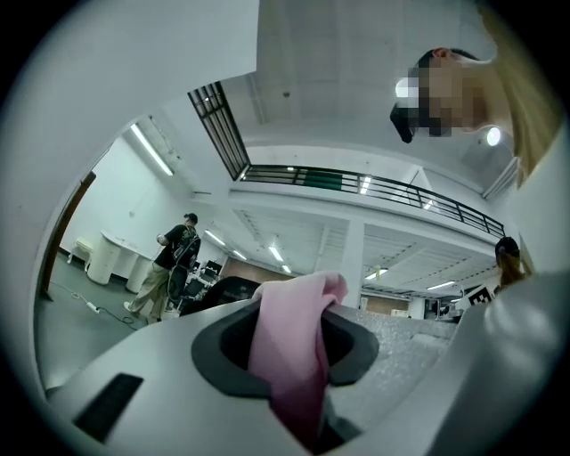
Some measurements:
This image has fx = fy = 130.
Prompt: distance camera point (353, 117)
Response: approx. 2.83 m

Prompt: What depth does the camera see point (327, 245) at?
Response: approx. 3.45 m

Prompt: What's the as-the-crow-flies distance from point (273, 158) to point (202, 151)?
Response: approx. 4.44 m

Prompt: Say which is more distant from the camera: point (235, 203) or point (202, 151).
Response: point (235, 203)

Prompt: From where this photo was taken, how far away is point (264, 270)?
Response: approx. 6.96 m

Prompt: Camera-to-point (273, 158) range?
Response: approx. 5.71 m

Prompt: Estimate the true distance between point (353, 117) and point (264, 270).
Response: approx. 7.30 m

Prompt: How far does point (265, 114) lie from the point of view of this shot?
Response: approx. 3.73 m

